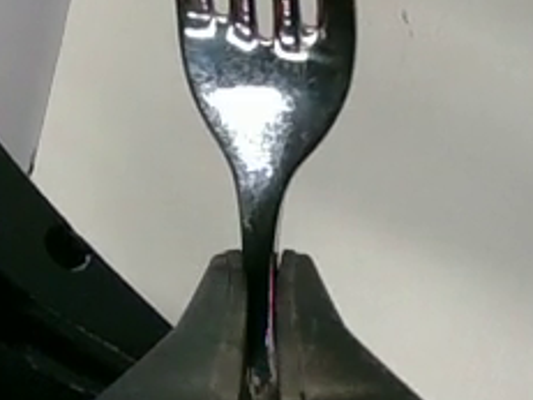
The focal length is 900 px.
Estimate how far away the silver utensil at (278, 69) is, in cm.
11.8
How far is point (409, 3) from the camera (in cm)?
47.8
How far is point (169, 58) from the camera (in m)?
0.600
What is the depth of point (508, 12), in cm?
44.1
